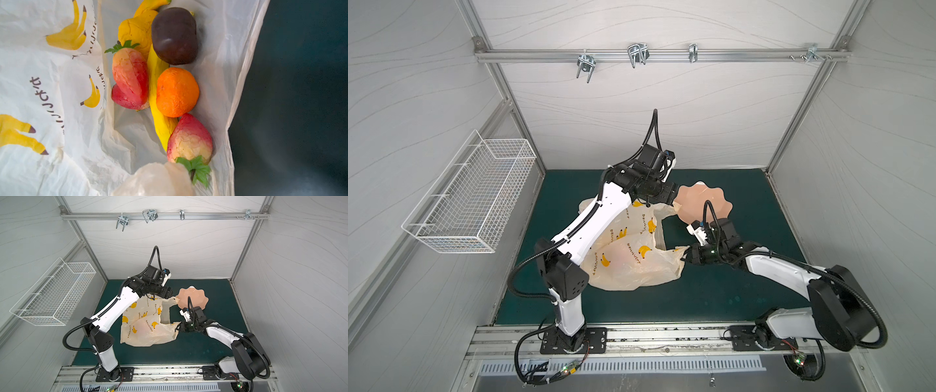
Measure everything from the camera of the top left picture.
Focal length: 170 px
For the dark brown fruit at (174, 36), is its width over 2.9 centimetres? yes
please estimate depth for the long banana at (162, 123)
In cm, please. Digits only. 21.6
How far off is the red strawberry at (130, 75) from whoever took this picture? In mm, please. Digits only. 221
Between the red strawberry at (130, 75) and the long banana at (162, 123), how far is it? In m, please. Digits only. 0.074
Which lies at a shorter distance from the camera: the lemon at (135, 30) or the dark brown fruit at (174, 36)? dark brown fruit
